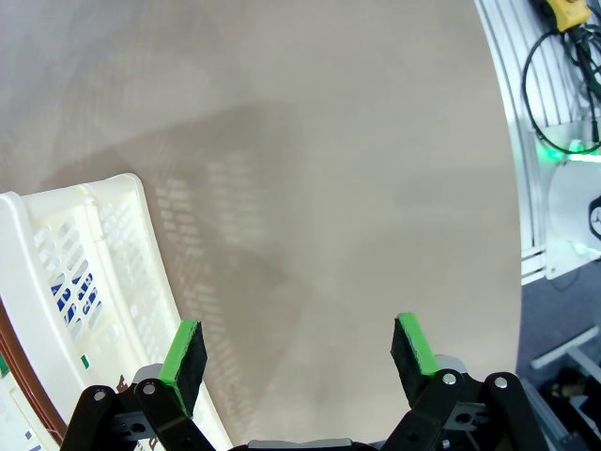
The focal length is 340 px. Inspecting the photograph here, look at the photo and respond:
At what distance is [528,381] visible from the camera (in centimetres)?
129.0

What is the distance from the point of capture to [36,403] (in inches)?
5.02

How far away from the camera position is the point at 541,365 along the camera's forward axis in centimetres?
126.6

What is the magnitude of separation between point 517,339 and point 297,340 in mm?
264

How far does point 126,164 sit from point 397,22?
0.29 m

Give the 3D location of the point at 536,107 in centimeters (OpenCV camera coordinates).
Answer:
(34.9, -18.1, 39.1)

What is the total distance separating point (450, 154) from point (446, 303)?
0.15 metres

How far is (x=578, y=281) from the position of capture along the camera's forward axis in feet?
3.90

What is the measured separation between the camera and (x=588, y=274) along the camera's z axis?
1183 millimetres

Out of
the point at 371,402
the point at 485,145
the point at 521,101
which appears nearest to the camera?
the point at 485,145

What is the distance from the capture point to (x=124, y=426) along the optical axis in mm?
84

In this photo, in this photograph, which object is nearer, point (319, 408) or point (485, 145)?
point (485, 145)

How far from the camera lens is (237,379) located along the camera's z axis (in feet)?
1.15

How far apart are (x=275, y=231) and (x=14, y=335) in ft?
0.76

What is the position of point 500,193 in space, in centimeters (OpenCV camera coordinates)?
(20.0, -3.8, 29.7)

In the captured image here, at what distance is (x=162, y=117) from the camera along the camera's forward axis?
0.952 feet

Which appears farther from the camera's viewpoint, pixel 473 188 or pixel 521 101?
pixel 521 101

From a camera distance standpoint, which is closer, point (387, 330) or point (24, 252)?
point (24, 252)

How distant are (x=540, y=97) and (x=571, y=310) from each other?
1381 millimetres

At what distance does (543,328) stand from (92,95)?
1.74 m

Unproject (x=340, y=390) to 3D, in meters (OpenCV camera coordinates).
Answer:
(0.046, 0.178, 0.351)

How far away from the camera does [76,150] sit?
0.979 ft

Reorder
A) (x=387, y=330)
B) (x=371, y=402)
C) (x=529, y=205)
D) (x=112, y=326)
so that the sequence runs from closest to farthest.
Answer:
1. (x=112, y=326)
2. (x=387, y=330)
3. (x=371, y=402)
4. (x=529, y=205)
